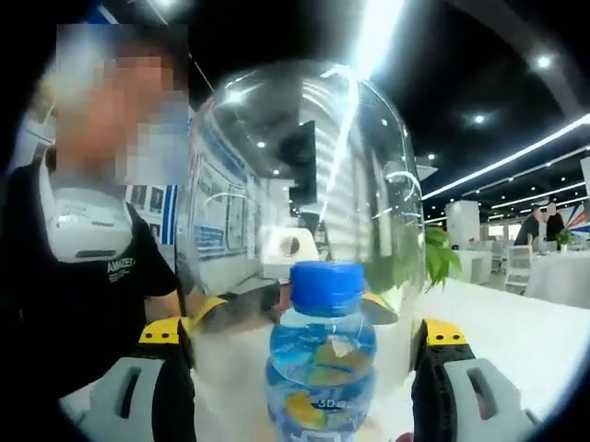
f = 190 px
At what distance from the camera does the surface at 466,213 appear? In m, please. Roughly is fine.
Answer: I'd say 4.3 m.
At what distance from the camera does the surface at 150,215 appear? In m, please. Roughly is fine.
Answer: I'd say 1.4 m.
At what distance from the camera does the surface at 457,324 appear? In m, please. Roughly is fine.
Answer: I'd say 0.4 m.
At what distance from the camera does the surface at 410,87 appear? In m, please. Roughly is fine.
Answer: I'd say 1.6 m.
